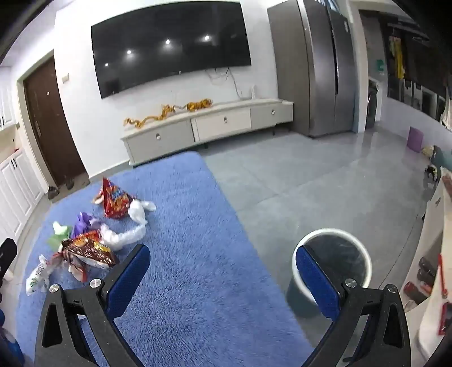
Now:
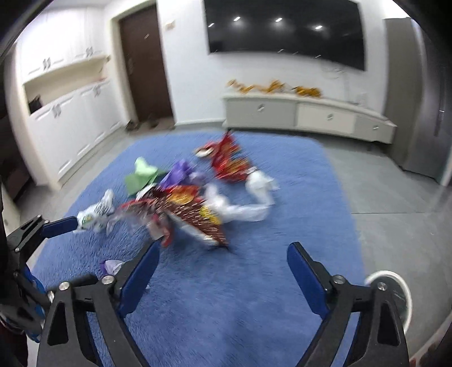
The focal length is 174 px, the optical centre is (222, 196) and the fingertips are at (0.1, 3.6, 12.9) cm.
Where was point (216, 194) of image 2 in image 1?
[106, 231]
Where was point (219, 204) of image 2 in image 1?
[108, 237]
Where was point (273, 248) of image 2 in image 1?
[157, 256]
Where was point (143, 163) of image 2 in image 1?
[58, 224]
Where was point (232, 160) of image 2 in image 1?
[115, 198]
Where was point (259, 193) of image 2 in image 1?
[135, 218]
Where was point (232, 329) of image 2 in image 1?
[144, 328]
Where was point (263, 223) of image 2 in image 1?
[148, 240]
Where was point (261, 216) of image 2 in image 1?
[141, 235]
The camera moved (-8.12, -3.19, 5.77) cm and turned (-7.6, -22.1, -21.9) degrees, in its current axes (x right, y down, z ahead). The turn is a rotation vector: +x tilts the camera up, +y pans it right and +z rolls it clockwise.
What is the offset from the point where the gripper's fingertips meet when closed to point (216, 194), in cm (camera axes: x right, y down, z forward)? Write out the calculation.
Same point in image 1: (106, 231)
Lens distortion: too large to triangulate
Estimated depth ≈ 23.4 cm
Right of the camera = (x - centre x) × depth / focal length = (216 - 222) × 23.4 / 174 = -0.8 cm
Down from the camera = (y - centre y) × depth / focal length = (194 - 196) × 23.4 / 174 = -0.3 cm
Offset = (right, down, depth) - fingertips = (-0.8, -0.3, 23.4) - (0.1, 3.6, 12.9) = (-0.9, -3.9, 10.5) cm
Would closing now pinch that exact spot? no
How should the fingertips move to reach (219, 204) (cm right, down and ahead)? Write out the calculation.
Same point in image 1: (108, 237)
Lens distortion: too large to triangulate
Estimated depth ≈ 21.6 cm
Right of the camera = (x - centre x) × depth / focal length = (219 - 222) × 21.6 / 174 = -0.4 cm
Down from the camera = (y - centre y) × depth / focal length = (204 - 196) × 21.6 / 174 = 1.0 cm
Offset = (right, down, depth) - fingertips = (-0.4, 1.0, 21.6) - (0.1, 3.6, 12.9) = (-0.5, -2.6, 8.7) cm
Would closing now pinch that exact spot? no
